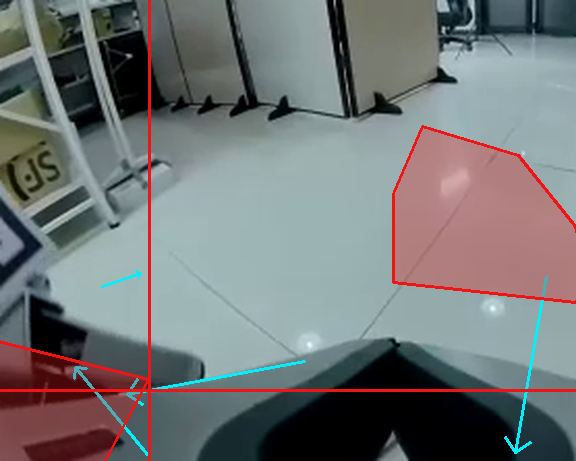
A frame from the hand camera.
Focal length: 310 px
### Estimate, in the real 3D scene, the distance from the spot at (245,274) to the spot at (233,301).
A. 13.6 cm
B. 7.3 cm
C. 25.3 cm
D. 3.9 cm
B.

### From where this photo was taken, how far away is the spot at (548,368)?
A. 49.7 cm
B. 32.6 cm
B.

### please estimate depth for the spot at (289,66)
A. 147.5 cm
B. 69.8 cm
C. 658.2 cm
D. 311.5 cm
A.

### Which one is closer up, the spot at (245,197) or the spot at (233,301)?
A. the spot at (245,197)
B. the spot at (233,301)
B.

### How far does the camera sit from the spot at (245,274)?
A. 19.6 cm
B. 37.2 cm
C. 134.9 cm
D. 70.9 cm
D.

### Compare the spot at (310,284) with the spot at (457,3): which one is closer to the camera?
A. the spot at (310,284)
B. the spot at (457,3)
A.

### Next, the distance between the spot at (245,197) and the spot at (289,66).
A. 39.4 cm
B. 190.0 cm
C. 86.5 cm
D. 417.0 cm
C.

